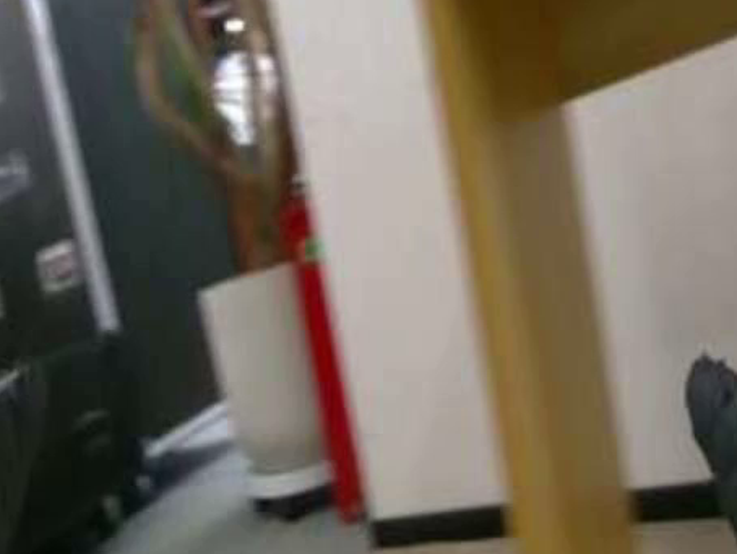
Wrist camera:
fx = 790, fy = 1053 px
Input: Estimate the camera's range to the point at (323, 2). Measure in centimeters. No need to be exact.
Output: 162 cm from the camera.
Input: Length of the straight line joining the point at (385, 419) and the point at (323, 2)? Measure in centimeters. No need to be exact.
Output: It's about 65 cm.
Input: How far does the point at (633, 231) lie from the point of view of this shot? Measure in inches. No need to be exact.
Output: 55 in from the camera.
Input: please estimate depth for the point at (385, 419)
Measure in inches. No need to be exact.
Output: Roughly 65 in from the viewpoint.
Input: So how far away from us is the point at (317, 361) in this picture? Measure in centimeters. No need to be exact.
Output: Estimated at 192 cm.
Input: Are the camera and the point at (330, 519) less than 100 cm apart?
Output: no
